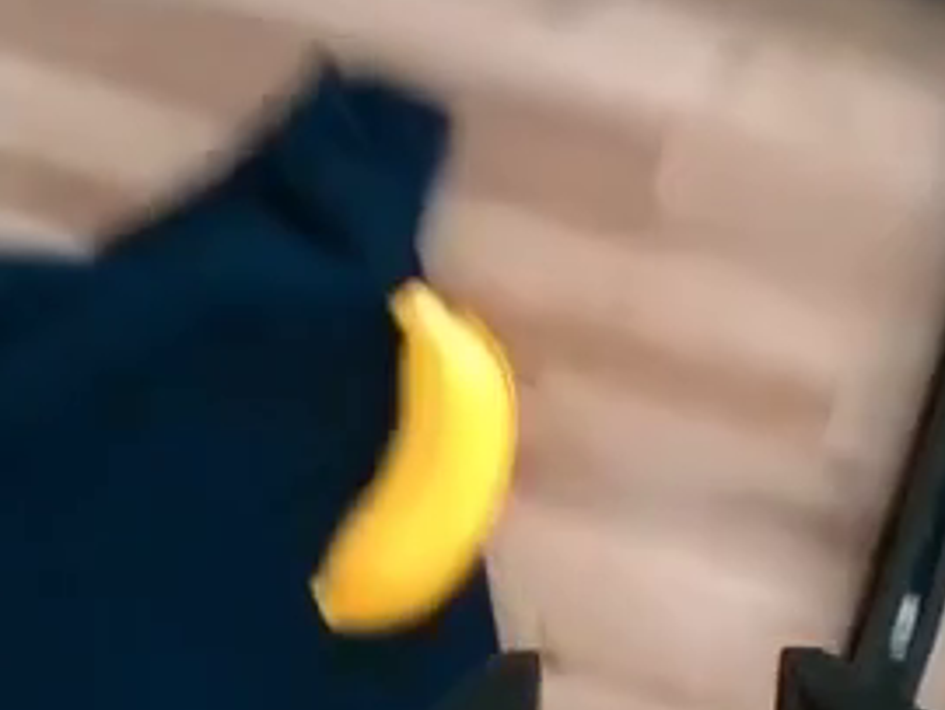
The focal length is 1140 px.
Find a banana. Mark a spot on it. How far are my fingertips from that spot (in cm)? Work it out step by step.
Where the fingertips would meet: at (674, 697), depth ≈ 10.9 cm
Banana: at (414, 456), depth ≈ 31.7 cm
Ahead = object depth - fingertip depth = 31.7 - 10.9 = 20.8 cm
Right of the fingertips ≈ -5.2 cm
Down from the fingertips ≈ -3.2 cm
Distance = √(ahead² + right² + down²) = √(20.8² + (-5.2)² + (-3.2)²) = 21.7 cm
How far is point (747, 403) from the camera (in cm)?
34.9
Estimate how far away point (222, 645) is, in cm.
34.3
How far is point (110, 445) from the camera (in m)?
0.33
